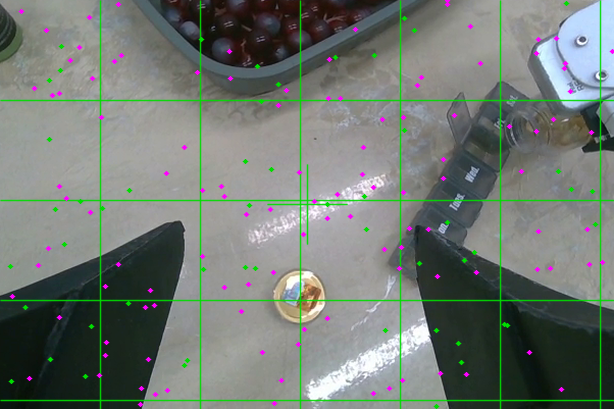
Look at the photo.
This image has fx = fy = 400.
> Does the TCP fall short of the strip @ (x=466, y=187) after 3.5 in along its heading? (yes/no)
yes
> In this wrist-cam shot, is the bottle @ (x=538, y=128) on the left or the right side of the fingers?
right
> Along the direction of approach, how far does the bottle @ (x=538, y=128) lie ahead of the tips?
5.3 in
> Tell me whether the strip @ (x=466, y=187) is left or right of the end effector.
right
